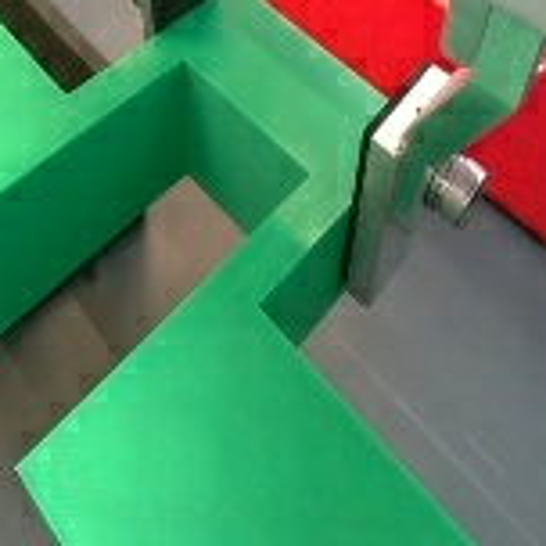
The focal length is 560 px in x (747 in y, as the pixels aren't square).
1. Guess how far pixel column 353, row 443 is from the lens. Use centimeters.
10.0
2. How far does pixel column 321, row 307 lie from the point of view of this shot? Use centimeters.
13.9
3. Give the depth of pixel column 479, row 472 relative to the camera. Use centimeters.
19.3
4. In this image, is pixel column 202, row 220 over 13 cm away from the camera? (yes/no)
Yes.
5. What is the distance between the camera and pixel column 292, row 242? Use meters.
0.121
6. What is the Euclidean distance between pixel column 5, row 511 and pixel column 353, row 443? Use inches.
4.9
